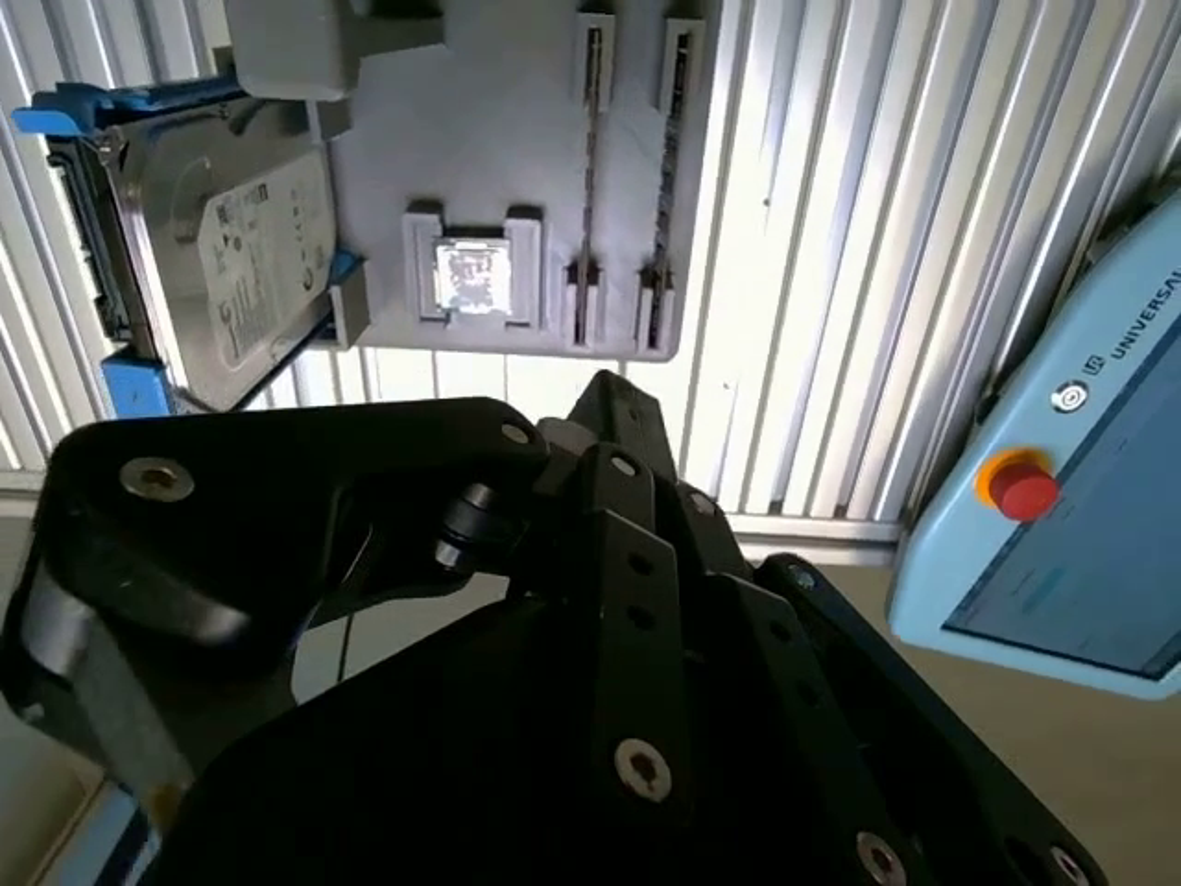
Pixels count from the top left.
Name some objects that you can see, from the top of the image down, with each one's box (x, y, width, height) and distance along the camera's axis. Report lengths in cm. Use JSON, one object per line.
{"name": "silver hard drive", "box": [90, 98, 246, 312], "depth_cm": 24.9}
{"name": "square metallic chip", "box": [435, 238, 78, 79], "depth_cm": 34.9}

